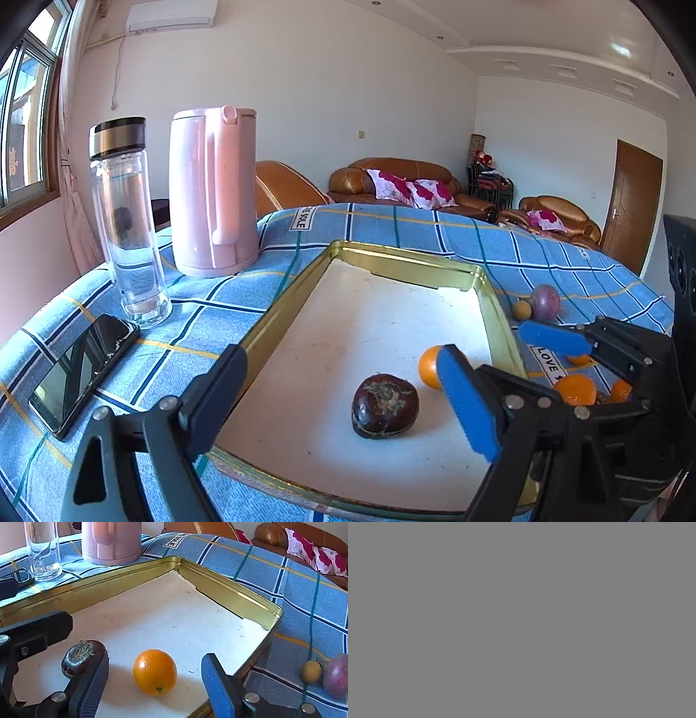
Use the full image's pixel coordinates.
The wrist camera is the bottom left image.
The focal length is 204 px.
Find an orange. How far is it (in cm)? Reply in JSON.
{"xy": [155, 671], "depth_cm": 15.0}
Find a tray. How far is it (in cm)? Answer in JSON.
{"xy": [233, 591], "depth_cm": 26.2}
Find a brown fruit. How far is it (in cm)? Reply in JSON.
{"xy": [82, 658], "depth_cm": 15.7}
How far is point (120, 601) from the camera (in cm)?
27.6
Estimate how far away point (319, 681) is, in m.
0.17
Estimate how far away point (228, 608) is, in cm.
27.7
